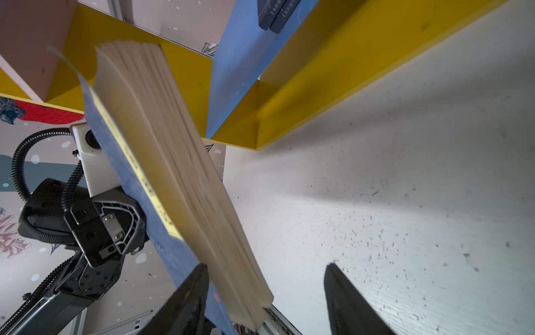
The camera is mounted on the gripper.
<question>What left/right and up/down correction puts the book at pixel (138, 117) dead ahead of the jaws? In millimeters, please. Roughly is fine. Use signs: + is right and up.</question>
<answer>-67, +63</answer>
